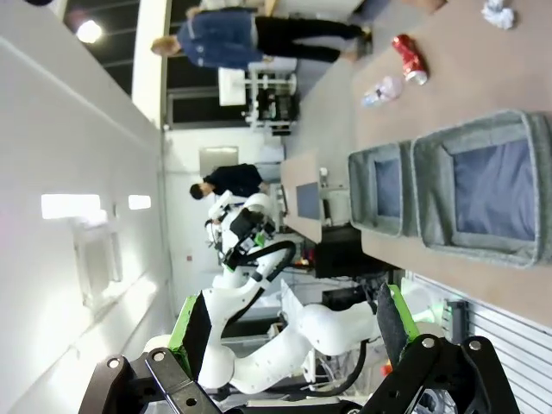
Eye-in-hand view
The distance between the camera and the point at (x=443, y=72) comes out to 0.55 m.
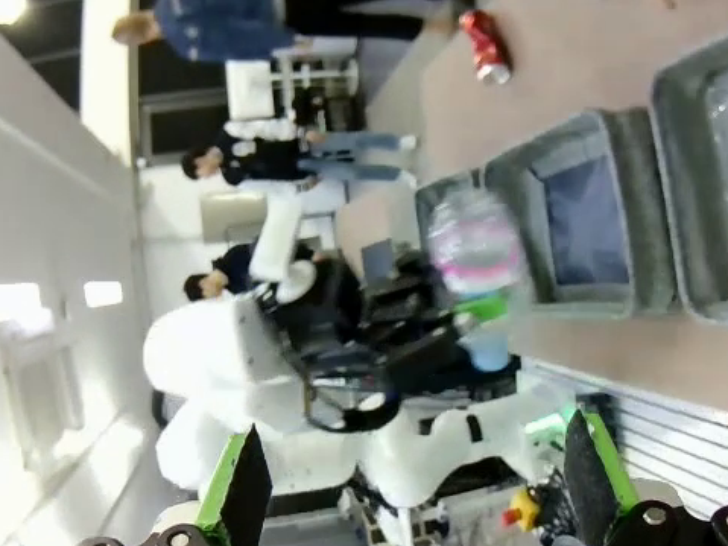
The distance between the camera and the point at (x=110, y=253) comes out to 4.90 m.
